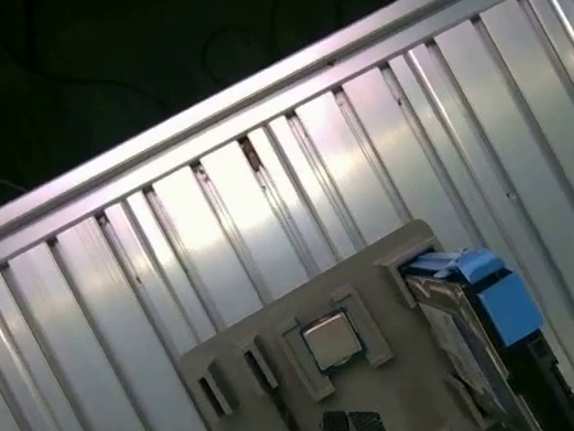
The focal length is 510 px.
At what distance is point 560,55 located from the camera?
38.0 centimetres

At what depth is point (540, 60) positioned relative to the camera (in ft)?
1.247

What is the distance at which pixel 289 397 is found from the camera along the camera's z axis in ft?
1.172

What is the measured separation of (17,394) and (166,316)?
122 mm

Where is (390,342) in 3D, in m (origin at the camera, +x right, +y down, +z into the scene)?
(0.075, 0.091, 0.357)

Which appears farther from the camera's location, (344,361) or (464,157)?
(464,157)

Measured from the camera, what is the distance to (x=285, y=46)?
1.235m

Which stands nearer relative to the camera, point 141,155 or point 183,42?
point 141,155

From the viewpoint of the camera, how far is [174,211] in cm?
38.0

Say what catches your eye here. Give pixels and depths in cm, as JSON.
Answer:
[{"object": "small square processor chip", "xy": [329, 342], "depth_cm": 34.8}, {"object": "disk", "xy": [482, 354], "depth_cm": 23.4}]

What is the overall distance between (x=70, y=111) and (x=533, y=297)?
1155 millimetres

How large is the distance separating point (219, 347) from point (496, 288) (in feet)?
0.705

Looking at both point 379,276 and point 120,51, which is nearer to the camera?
point 379,276

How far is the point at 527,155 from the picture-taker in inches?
14.75

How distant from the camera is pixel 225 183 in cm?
38.0

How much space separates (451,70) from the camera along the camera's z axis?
0.382 m

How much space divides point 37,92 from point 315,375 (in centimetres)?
115.2

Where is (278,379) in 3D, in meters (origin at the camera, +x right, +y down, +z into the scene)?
(-0.006, 0.117, 0.358)
